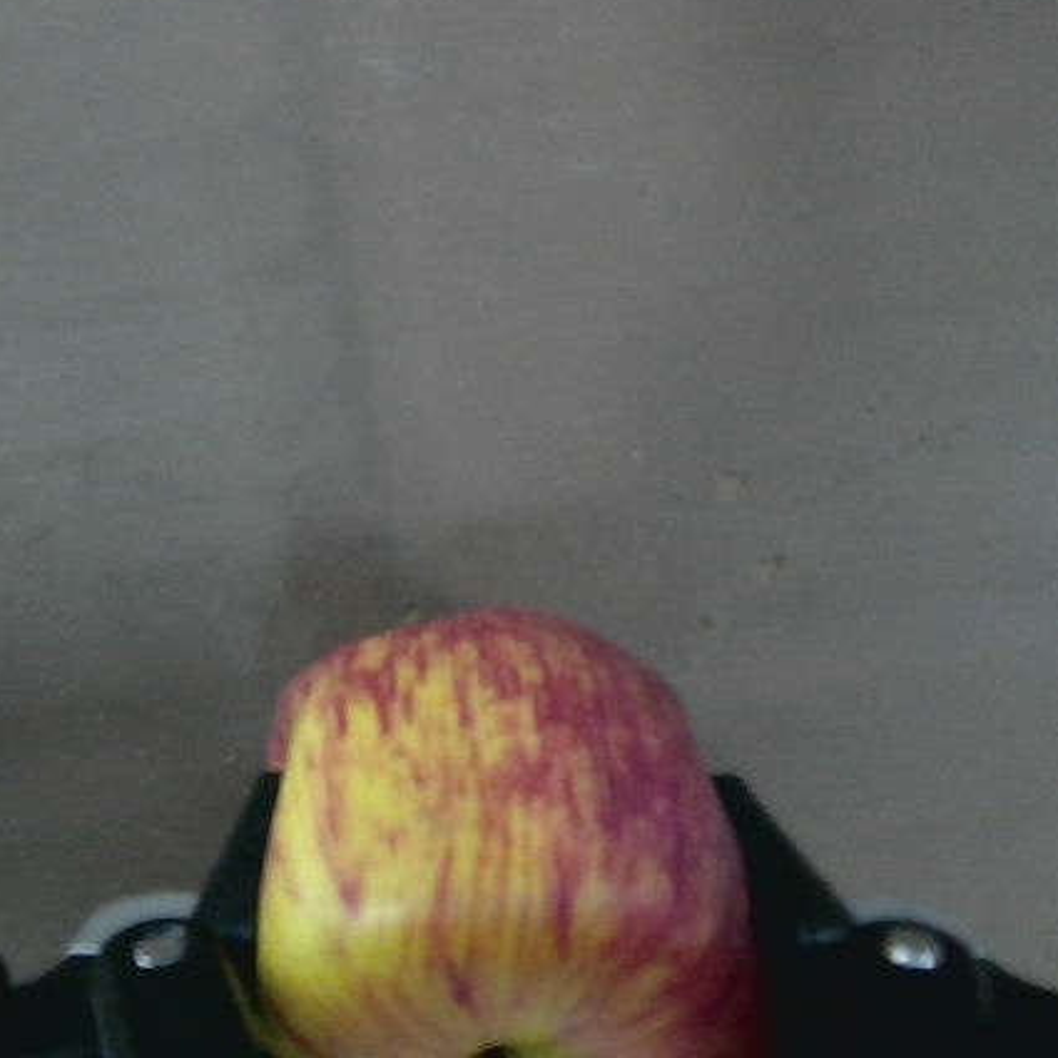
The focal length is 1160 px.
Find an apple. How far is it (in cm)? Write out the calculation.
Position in the image: (504, 870)
Edge pixels: (270, 833), (730, 833)
Size in the image = 730 - 270 = 460 px
Actual size ≈ 4.7 cm
Depth = focal length · actual size / size in the image = 1160 · 4.7 / 460 = 11.9 cm
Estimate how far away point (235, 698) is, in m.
0.17
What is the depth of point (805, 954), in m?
0.11
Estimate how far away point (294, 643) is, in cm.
16.6
